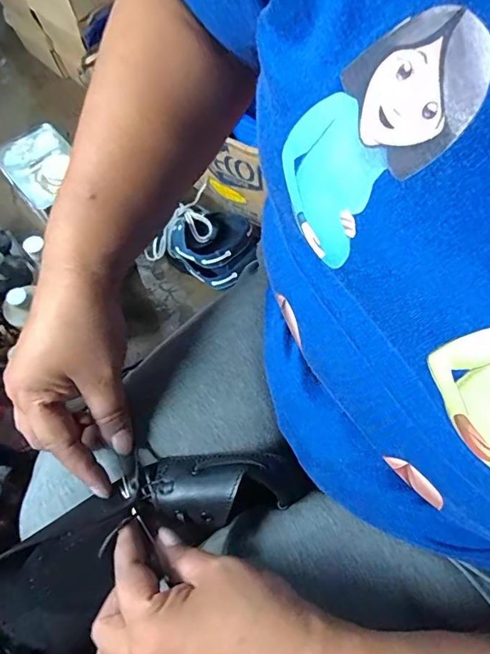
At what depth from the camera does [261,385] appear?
32.1 centimetres

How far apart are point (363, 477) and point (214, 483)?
9.5cm

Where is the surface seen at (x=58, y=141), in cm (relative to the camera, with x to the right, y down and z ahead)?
(-29.2, -28.6, 75.9)

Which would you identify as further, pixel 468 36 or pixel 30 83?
pixel 30 83

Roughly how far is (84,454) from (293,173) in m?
0.21

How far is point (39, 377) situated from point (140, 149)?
0.474 ft

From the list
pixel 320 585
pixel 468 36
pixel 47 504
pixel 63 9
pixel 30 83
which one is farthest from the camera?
pixel 30 83

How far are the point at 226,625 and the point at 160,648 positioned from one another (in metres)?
0.03

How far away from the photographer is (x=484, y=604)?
9.41 inches

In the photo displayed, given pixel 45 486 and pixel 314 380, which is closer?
pixel 314 380

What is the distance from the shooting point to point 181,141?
0.29 m

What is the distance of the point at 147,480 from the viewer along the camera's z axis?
0.29 metres

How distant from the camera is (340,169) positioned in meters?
0.16

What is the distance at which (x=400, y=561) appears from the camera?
25.9 cm

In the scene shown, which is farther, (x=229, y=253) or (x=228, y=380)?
(x=229, y=253)

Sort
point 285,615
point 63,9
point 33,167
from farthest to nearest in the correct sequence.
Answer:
1. point 63,9
2. point 33,167
3. point 285,615

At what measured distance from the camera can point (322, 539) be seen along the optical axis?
0.27 m

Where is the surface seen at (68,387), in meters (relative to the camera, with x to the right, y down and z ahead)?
(-0.104, 0.038, 0.269)

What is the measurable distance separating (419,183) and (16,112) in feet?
4.13

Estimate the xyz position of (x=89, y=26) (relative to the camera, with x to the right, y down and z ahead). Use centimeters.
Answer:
(-29.3, -56.7, 94.1)

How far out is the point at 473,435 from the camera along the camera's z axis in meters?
0.15

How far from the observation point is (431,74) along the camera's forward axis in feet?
0.47

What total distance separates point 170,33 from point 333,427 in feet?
0.80
